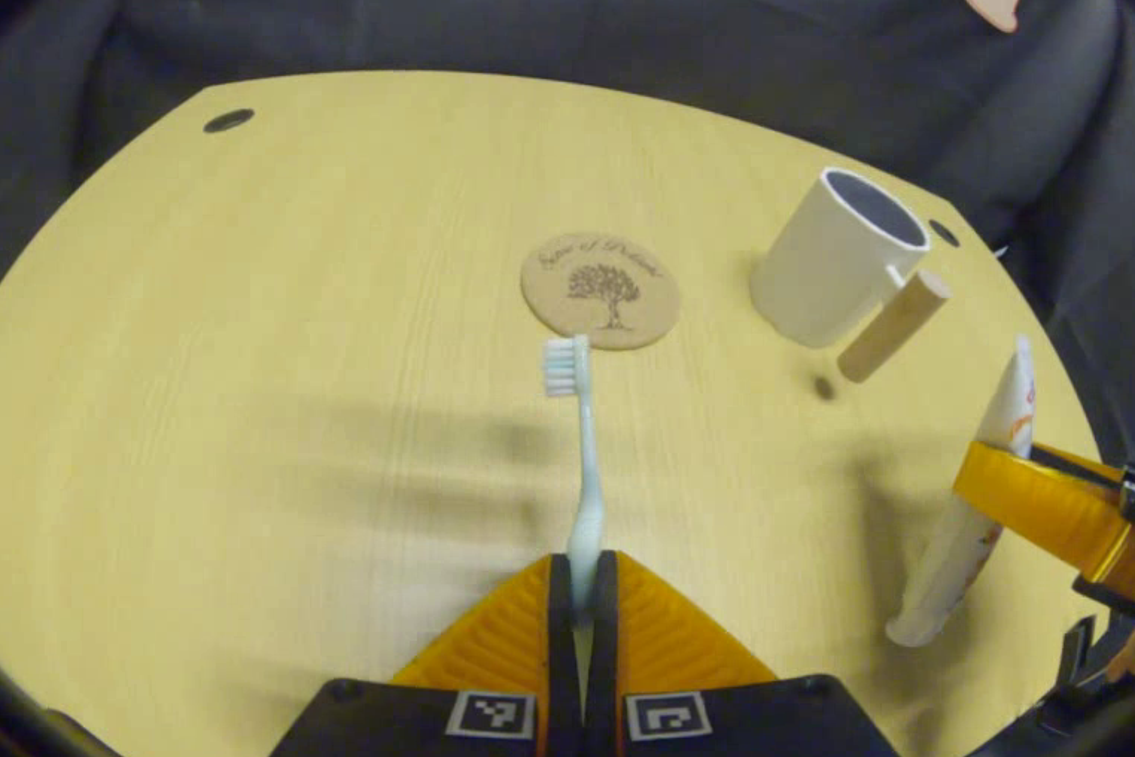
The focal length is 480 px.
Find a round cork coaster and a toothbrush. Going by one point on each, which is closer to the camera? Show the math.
Round cork coaster: at (601, 285), depth ≈ 29.0 cm
Toothbrush: at (566, 352), depth ≈ 16.6 cm
Depths: 16.6 < 29.0
Closer to the camera: toothbrush
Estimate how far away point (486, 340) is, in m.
0.251
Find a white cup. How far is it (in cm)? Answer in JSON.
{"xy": [852, 243], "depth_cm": 22.9}
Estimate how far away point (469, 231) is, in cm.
29.9
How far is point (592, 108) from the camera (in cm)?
46.6
